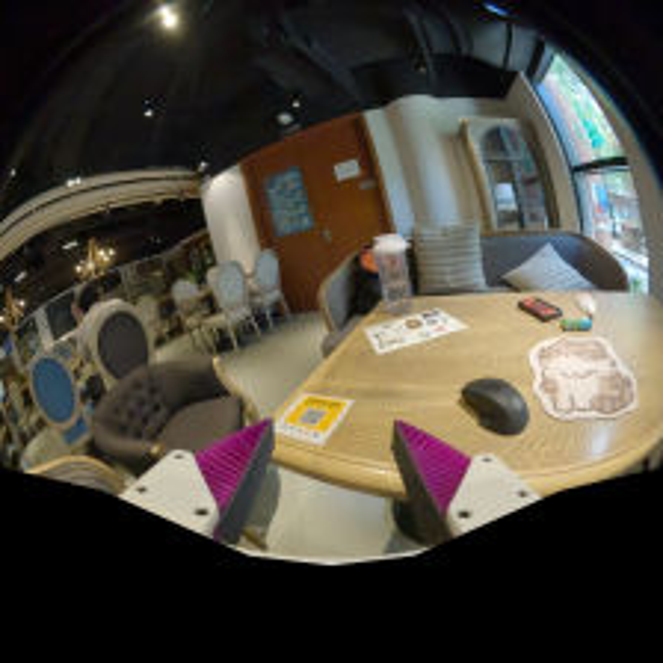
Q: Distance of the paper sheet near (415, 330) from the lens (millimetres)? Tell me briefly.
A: Roughly 601 millimeters from the viewpoint.
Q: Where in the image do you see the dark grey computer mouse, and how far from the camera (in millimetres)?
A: (495, 406), 267 millimeters
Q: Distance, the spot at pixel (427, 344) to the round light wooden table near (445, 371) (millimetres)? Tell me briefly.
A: roughly 113 millimeters
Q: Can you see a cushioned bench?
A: Yes
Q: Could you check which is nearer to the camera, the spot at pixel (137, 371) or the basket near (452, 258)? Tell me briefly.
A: This photo doesn't show any basket.
